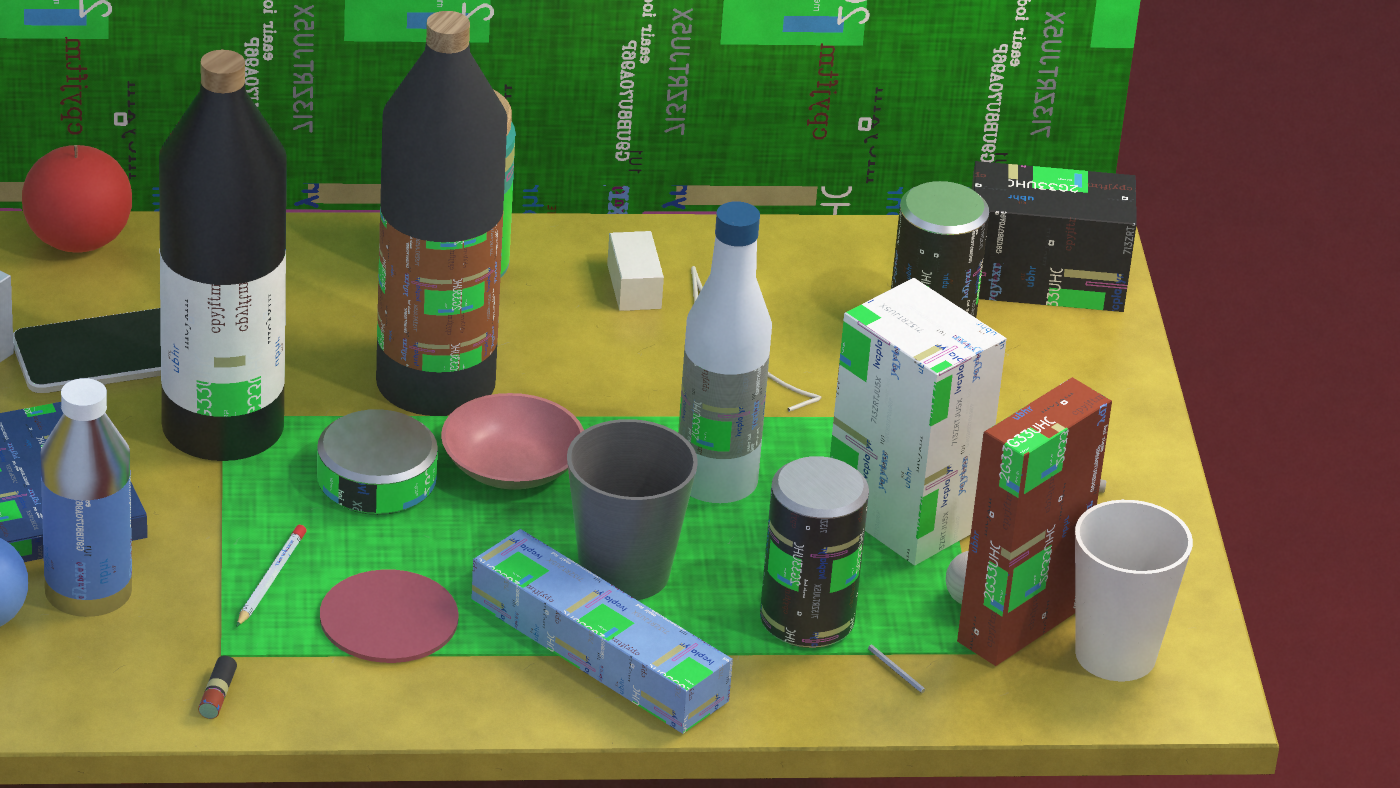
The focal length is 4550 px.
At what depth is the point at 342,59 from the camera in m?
3.576

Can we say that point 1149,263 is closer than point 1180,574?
No

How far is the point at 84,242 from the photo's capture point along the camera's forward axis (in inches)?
134.44

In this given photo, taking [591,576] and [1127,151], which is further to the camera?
[1127,151]

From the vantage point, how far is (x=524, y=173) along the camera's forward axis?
365.6cm

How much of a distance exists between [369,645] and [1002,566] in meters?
0.433

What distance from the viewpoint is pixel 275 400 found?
3249 millimetres

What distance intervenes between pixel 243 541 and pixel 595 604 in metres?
0.268

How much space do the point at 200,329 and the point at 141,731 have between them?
316mm

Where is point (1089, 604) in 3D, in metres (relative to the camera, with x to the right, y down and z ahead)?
(0.264, 0.143, 3.088)

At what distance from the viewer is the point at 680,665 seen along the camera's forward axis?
119.82 inches

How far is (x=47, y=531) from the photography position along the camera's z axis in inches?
121.26

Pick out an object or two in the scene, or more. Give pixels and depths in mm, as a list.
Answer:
- battery (217, 687): 3037 mm
- bottle (222, 271): 3151 mm

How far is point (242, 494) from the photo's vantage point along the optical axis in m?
3.223

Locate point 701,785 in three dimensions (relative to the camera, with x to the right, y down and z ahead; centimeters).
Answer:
(0.1, 34.1, 396.8)

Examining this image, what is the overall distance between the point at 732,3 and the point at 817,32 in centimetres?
7.4

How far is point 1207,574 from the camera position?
322.2cm

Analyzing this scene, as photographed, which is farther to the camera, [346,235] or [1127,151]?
[1127,151]
